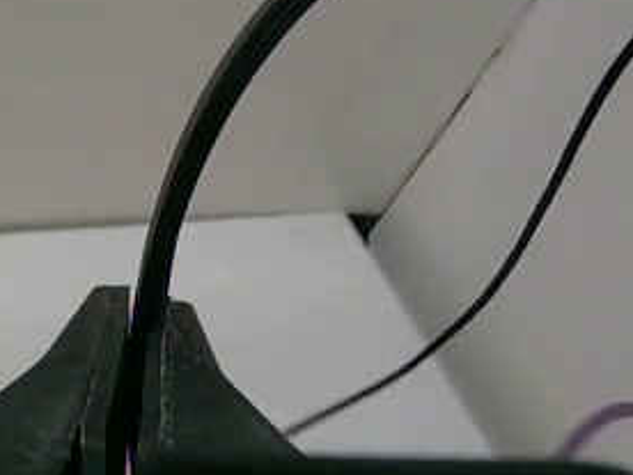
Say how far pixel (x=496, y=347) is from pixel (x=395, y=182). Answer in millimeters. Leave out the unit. 220
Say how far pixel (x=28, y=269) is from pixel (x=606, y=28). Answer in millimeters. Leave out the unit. 565
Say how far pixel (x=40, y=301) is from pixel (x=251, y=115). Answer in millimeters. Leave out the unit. 262
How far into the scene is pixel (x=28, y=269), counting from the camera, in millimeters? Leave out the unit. 808
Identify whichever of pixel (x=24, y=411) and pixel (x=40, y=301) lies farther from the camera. pixel (x=40, y=301)
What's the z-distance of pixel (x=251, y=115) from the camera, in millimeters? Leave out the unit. 854
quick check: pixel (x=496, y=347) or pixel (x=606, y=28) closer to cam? pixel (x=606, y=28)
